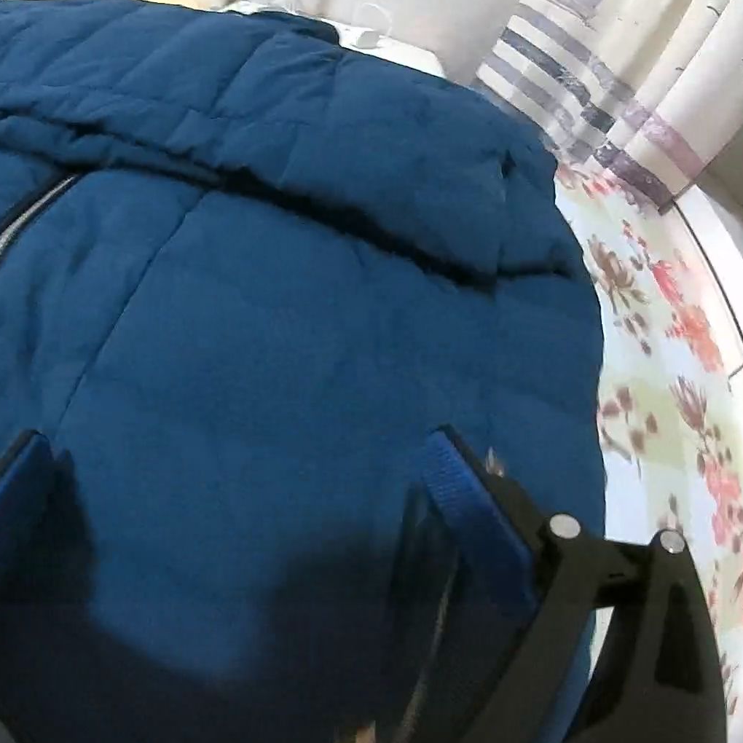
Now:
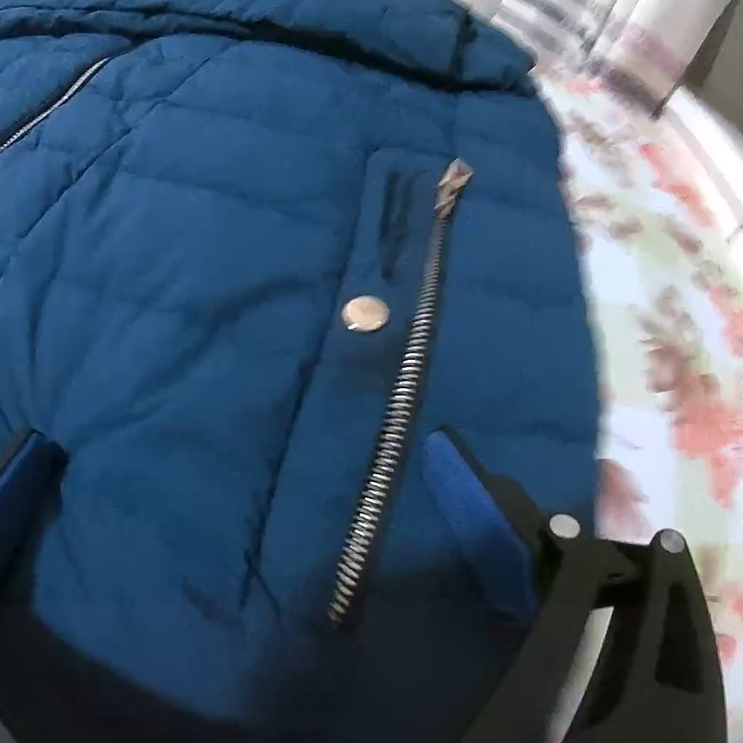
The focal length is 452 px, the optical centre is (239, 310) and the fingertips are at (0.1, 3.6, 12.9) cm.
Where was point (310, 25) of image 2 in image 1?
[312, 189]
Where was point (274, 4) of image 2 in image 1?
[258, 142]
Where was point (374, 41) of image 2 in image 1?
[400, 223]
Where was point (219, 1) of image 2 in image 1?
[177, 122]
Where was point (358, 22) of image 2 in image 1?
[380, 191]
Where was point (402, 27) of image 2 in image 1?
[441, 203]
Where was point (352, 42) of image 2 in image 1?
[369, 220]
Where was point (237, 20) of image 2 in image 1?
[203, 164]
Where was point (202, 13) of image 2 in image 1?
[153, 144]
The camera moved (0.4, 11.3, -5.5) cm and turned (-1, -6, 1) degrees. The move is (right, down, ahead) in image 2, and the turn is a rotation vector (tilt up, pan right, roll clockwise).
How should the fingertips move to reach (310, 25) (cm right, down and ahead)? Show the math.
Same point in image 1: (312, 189)
Lens distortion: too large to triangulate
Depth by eye: about 22.5 cm
Right of the camera: about 4.2 cm
Down from the camera: about -16.7 cm
From the fingertips = (right, down, depth) - fingertips = (4.2, -16.7, 22.5) - (0.1, 3.6, 12.9) = (4.1, -20.3, 9.6) cm
Between the fingers? no
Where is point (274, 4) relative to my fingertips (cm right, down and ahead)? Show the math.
Same point in image 1: (258, 142)
Lens distortion: too large to triangulate
Depth by eye: about 23.2 cm
Right of the camera: about 2.1 cm
Down from the camera: about -18.9 cm
From the fingertips = (right, down, depth) - fingertips = (2.1, -18.9, 23.2) - (0.1, 3.6, 12.9) = (2.0, -22.5, 10.3) cm
Between the fingers? no
